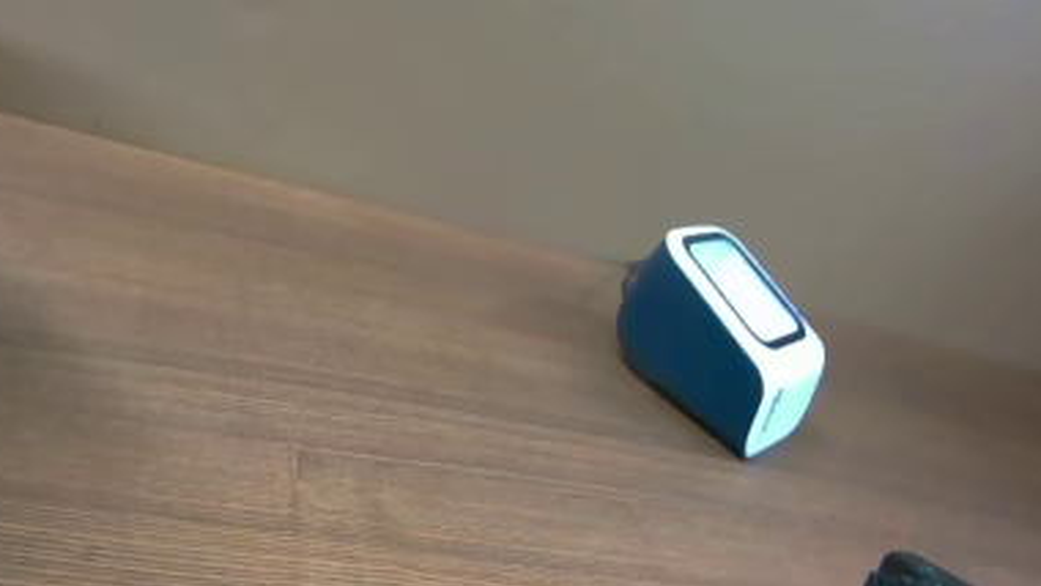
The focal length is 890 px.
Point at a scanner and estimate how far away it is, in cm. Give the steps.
Pixel: (721, 338)
Endpoints: (640, 261), (801, 422)
Size in the image = sqrt((801 - 640)^2 + (422 - 261)^2) = 228 px
True size ≈ 13.3 cm
Depth = focal length * true size / size in the image = 890 * 13.3 / 228 = 51.9 cm
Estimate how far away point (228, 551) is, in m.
0.33
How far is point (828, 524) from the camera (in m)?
0.48
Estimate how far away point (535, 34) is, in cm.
59.0
